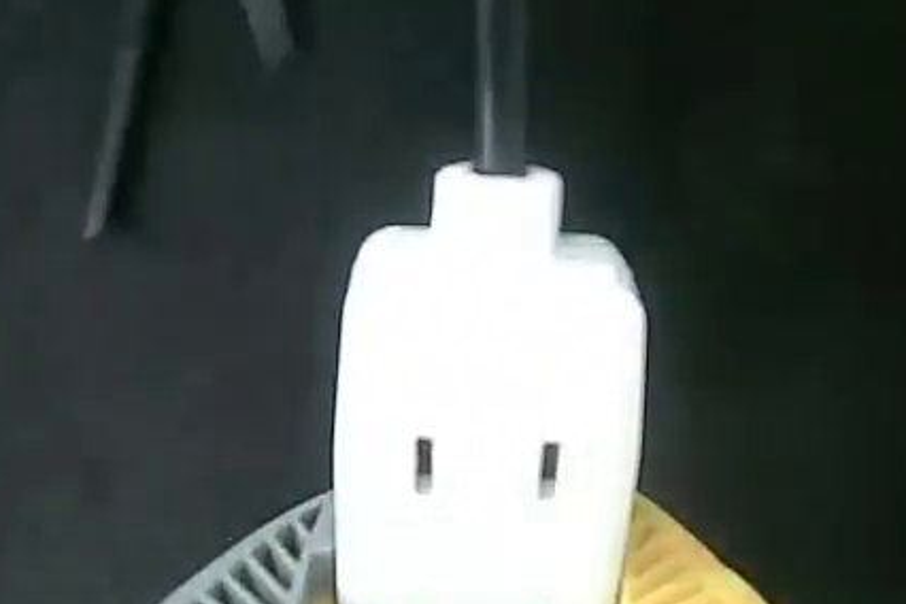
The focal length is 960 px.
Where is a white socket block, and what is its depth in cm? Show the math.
Location: (492, 334)
Opposite edges: (335, 425), (638, 441)
Size in the image = sqrt((638 - 335)^2 + (441 - 425)^2) = 303 px
Actual size ≈ 3.1 cm
Depth = focal length * actual size / size in the image = 960 * 3.1 / 303 = 9.8 cm
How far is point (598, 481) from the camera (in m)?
0.098
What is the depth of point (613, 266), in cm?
9.6
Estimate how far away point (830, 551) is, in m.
0.159
